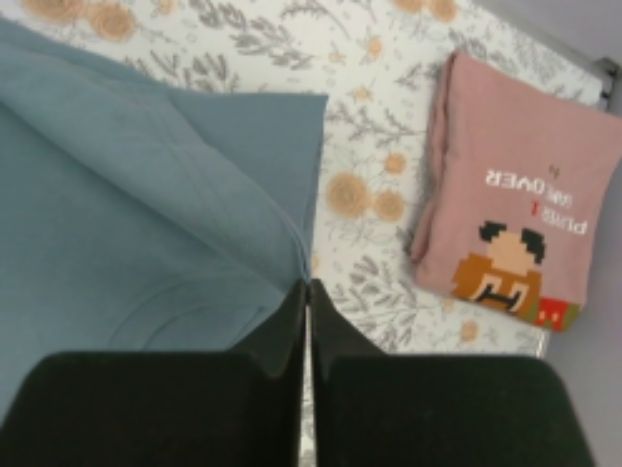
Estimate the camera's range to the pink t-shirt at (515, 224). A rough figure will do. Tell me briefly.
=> Around 0.34 m.
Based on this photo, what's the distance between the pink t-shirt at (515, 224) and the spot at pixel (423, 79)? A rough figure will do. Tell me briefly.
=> Roughly 0.16 m in a straight line.
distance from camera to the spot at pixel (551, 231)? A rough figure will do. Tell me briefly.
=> Looks like 0.36 m.
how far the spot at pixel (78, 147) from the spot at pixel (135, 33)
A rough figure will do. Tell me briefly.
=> About 0.10 m apart.
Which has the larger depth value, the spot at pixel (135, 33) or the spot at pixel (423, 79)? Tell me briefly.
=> Probably the spot at pixel (423, 79).
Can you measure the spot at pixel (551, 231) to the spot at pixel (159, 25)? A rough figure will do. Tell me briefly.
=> It comes to 0.38 m.
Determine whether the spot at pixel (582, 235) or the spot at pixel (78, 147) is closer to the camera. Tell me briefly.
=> Should be the spot at pixel (78, 147).
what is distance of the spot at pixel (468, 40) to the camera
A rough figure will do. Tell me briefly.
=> The depth is 0.37 m.
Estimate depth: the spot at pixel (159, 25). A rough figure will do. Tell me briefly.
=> 0.29 m.
